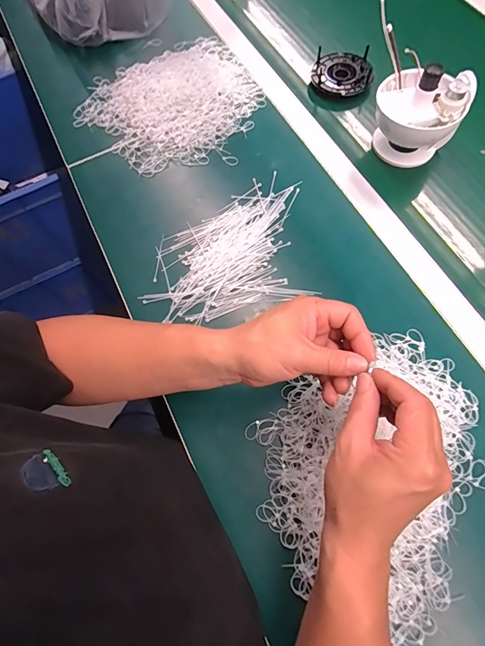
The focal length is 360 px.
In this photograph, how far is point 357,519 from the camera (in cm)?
24.5

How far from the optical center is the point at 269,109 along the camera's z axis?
0.60 m

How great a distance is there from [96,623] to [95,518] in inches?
2.34

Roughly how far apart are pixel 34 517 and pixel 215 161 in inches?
20.15

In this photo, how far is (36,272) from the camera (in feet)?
3.29

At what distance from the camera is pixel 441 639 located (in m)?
0.33

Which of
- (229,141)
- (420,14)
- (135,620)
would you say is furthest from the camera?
(420,14)

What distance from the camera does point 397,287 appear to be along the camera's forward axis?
1.498ft

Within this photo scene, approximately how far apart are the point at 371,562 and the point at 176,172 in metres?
0.54

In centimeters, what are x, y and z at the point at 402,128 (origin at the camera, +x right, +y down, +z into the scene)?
(21.6, -26.2, 48.6)

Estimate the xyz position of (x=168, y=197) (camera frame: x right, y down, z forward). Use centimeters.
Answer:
(-11.0, -18.6, 53.5)

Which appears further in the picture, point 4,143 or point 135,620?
point 4,143

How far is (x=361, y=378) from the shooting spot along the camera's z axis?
0.29m

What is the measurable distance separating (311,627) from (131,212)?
51.2 centimetres

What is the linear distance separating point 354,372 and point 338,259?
0.22 metres

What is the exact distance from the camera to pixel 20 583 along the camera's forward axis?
180 millimetres

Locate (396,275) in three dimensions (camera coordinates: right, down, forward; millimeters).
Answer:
(198, -61, 462)

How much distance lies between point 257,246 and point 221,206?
0.289ft

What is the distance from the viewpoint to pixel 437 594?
1.116ft

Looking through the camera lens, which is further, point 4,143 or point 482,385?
point 4,143

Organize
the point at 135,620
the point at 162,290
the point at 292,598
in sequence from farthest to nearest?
the point at 162,290, the point at 292,598, the point at 135,620

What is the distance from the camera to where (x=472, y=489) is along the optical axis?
0.37 m

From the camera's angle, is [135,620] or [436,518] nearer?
[135,620]
